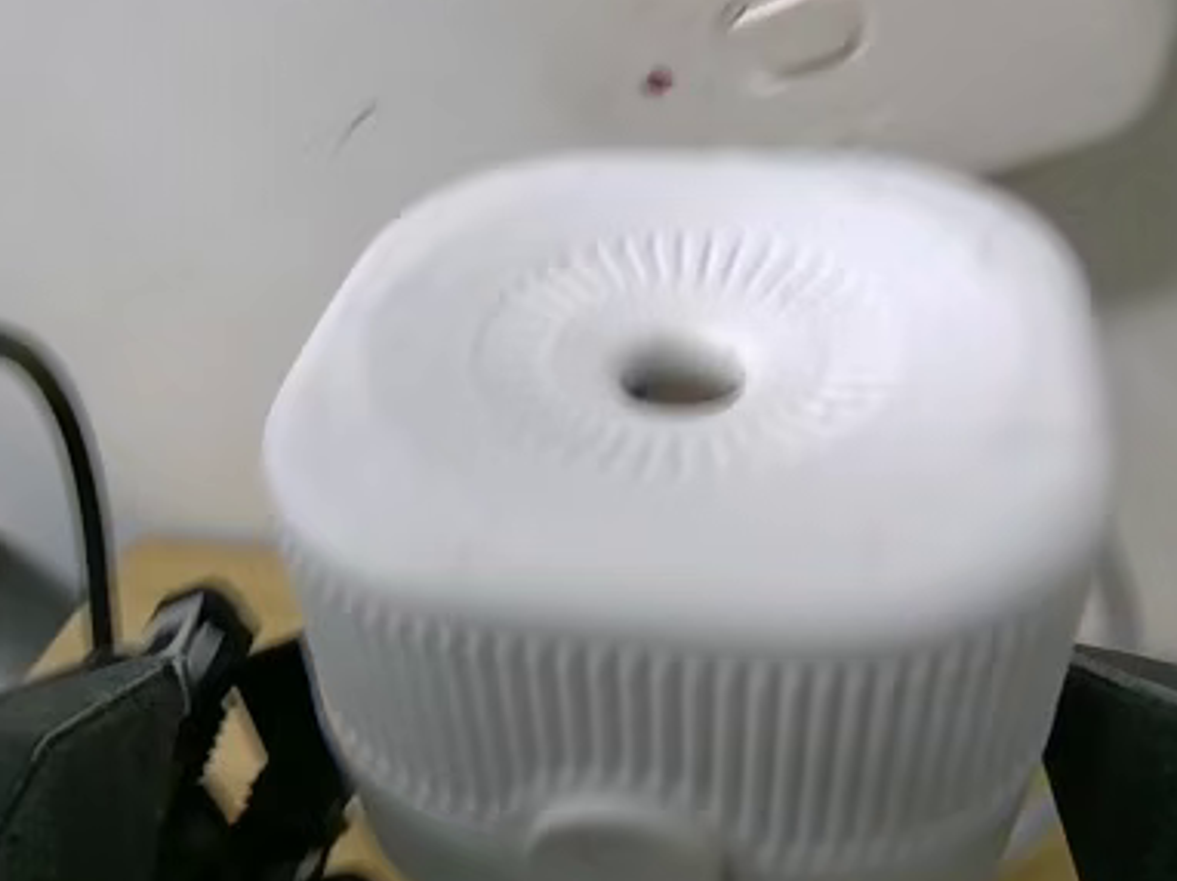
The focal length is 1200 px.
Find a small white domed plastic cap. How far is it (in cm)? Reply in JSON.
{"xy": [688, 472], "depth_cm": 8.0}
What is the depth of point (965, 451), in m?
0.077
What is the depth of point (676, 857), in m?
0.082
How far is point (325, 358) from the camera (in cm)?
9.2
